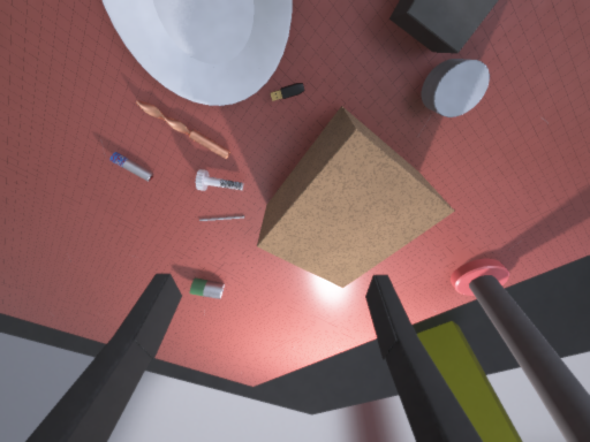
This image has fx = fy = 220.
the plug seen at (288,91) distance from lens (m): 0.242
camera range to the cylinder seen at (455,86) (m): 0.217
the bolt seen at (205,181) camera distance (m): 0.305
